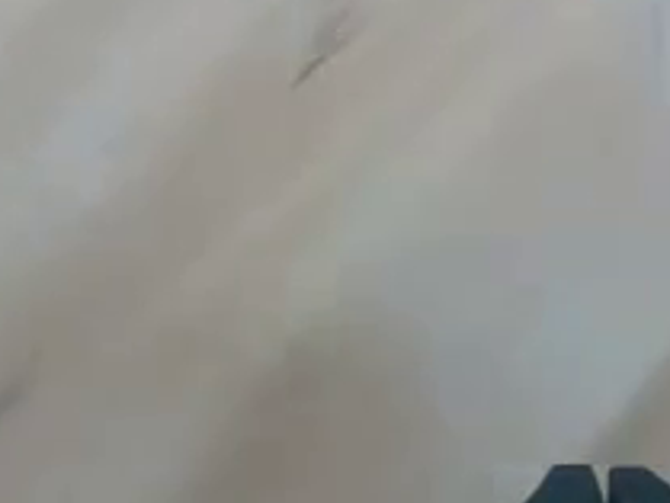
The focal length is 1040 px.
[request] How far does the camera sit from point (328, 302)?
A: 6.3 inches
B: 13.5 inches
C: 29.0 inches
D: 62.4 inches
[reply] A
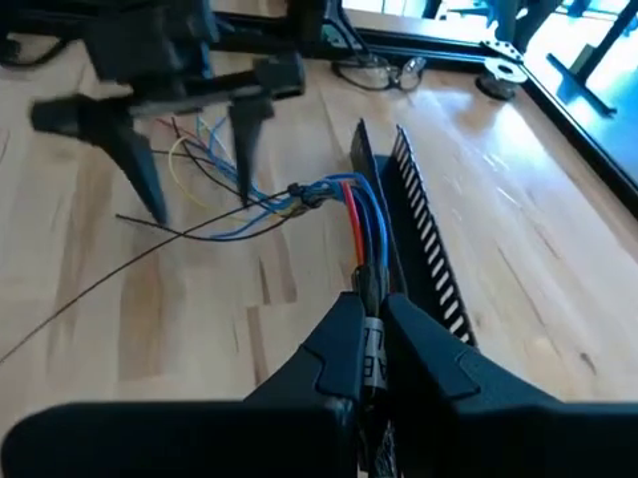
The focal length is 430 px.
[request] How far does the camera sit from point (445, 104)?
A: 10.4 inches
B: 15.6 inches
C: 7.0 inches
D: 23.4 inches
[reply] D
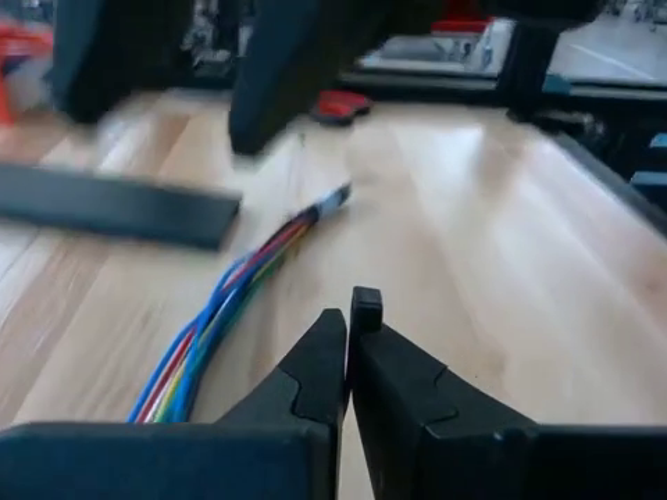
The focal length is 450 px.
[request] How far does the camera sit from point (366, 365)?
A: 9.5 inches
B: 1.9 inches
C: 3.3 inches
D: 5.6 inches
[reply] C
